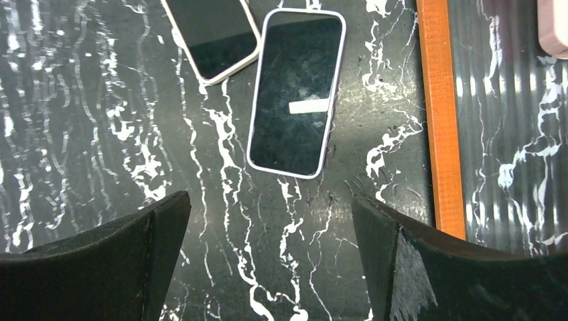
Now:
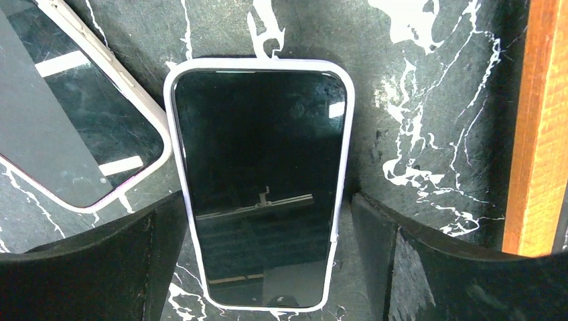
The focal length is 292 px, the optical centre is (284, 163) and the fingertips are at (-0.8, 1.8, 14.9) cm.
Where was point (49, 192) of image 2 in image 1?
[192, 58]
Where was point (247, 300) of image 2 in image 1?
[271, 163]
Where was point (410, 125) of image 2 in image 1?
[376, 53]
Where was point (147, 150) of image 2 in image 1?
[248, 49]
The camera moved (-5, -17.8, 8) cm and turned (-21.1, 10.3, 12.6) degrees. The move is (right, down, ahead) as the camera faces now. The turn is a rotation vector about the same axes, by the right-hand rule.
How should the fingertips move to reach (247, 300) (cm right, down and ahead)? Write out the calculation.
Same point in image 1: (271, 163)
Lens distortion: small
Corrected for the turn = (271, 163) rotated by (21.1, -10.3, -12.6) degrees = (202, 59)
Parallax in y = 59 - 300 = -241 px
Pixels from centre = 59 - 163 = -104 px
Depth = (focal length * move down - pixels from centre * move ahead) / parallax = (292 * (-17.8) - (-104) * 8) / (-241) = (-5197.6 - (-832)) / (-241) = -4365.6 / (-241) = 18.1 cm
Right of the camera = (x - centre x) * depth / focal length = (247 - 284) * 18.1 / 292 = -2.3 cm
Down from the camera = (y - centre y) * depth / focal length = (300 - 163) * 18.1 / 292 = 8.5 cm
From the fingertips = (right, down, depth) - fingertips = (-2.3, 8.5, 18.1) - (-0.8, 1.8, 14.9) = (-1.5, 6.7, 3.2) cm
Would the fingertips close on that exact spot? no
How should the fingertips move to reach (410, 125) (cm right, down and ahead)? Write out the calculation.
Same point in image 1: (376, 53)
Lens distortion: small
Corrected for the turn = (376, 53) rotated by (21.1, -10.3, -12.6) degrees = (292, -106)
Parallax in y = -106 - 125 = -231 px
Pixels from centre = -106 - 163 = -269 px
Depth = (focal length * move down - pixels from centre * move ahead) / parallax = (292 * (-17.8) - (-269) * 8) / (-231) = (-5197.6 - (-2152)) / (-231) = -3045.6 / (-231) = 13.2 cm
Right of the camera = (x - centre x) * depth / focal length = (410 - 284) * 13.2 / 292 = 5.7 cm
Down from the camera = (y - centre y) * depth / focal length = (125 - 163) * 13.2 / 292 = -1.7 cm
From the fingertips = (right, down, depth) - fingertips = (5.7, -1.7, 13.2) - (-0.8, 1.8, 14.9) = (6.5, -3.5, -1.7) cm
Would the fingertips close on that exact spot? no
